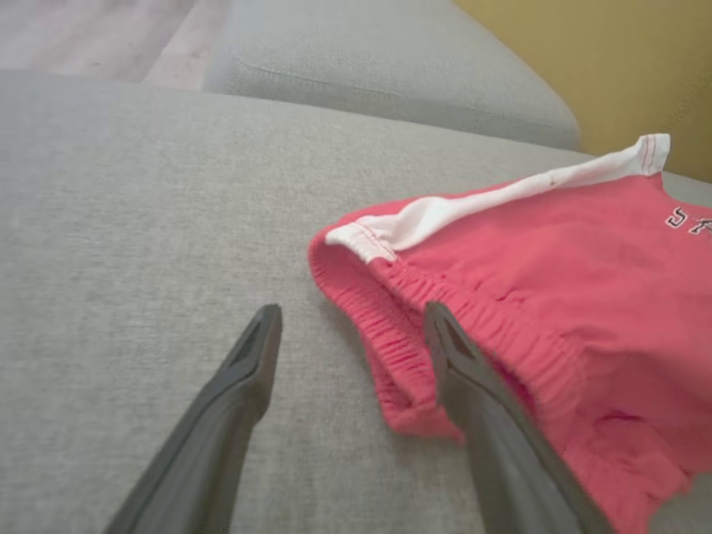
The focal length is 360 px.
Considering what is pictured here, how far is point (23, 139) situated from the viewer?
18.5cm

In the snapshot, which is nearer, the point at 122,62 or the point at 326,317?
the point at 326,317

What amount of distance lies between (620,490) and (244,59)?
507mm

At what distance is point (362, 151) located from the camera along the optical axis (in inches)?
9.69

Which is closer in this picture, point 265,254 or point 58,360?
point 58,360

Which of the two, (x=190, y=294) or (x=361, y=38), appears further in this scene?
(x=361, y=38)

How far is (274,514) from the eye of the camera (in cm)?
9.6

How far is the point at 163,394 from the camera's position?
0.360ft

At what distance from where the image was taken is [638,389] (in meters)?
0.11

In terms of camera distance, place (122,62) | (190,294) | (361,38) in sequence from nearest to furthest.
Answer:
(190,294)
(361,38)
(122,62)

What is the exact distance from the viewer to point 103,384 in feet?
0.35

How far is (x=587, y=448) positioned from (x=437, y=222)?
0.09 m

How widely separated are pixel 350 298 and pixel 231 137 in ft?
0.50

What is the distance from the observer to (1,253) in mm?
132

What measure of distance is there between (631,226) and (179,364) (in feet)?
0.80

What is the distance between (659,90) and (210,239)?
0.65m

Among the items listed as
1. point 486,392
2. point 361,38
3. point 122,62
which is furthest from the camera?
point 122,62

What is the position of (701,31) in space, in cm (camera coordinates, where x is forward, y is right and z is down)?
(45.3, 44.4, -30.4)

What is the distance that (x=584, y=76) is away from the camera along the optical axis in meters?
0.62

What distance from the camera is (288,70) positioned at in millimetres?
436

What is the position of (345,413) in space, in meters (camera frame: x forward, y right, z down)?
(0.118, -0.004, 0.049)

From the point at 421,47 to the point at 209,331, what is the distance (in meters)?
0.54

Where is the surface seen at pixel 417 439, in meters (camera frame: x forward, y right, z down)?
(0.118, 0.021, 0.057)
